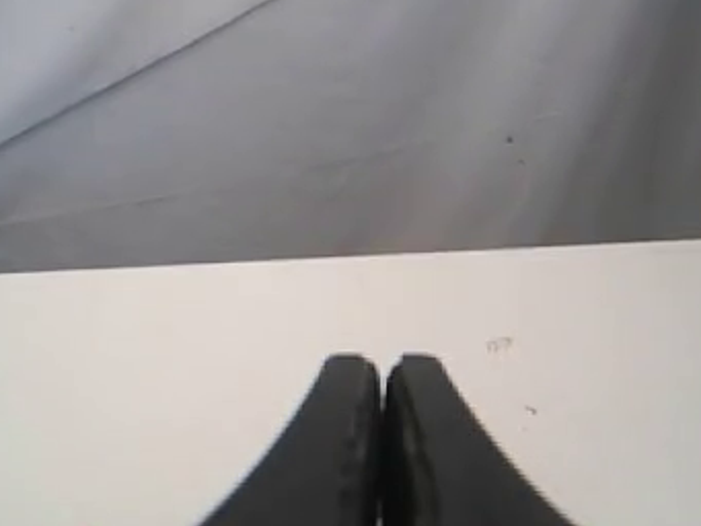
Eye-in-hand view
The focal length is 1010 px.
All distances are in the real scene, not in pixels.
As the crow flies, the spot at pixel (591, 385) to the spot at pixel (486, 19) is 71.1 centimetres.
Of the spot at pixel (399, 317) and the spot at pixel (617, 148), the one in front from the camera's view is the spot at pixel (399, 317).
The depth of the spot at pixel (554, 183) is 125.6 centimetres.
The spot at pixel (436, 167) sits 125.0 centimetres from the camera.
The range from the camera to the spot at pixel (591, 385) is 55.7 centimetres.
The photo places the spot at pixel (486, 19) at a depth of 117.4 centimetres.
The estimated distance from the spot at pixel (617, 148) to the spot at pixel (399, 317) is 68.5 centimetres.
